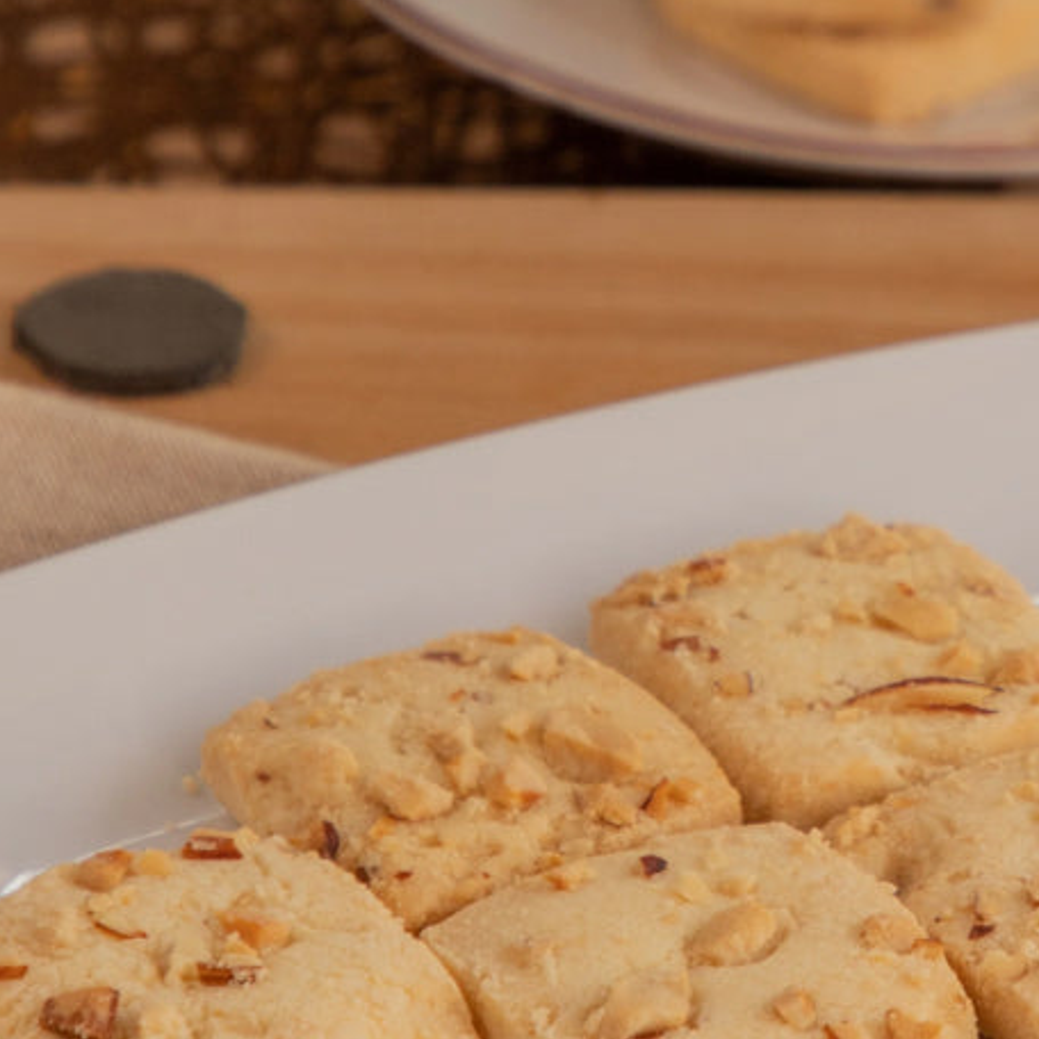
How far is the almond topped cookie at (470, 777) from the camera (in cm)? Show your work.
Opposite edges: (201, 771), (739, 821)
Actual size ≈ 6.6 cm
Apparent size = √((739 - 201)² + (821 - 771)²) = 540 px
Focal length ≈ 7290 px
Depth = focal length · actual size / apparent size = 7290 · 6.6 / 540 = 89.1 cm
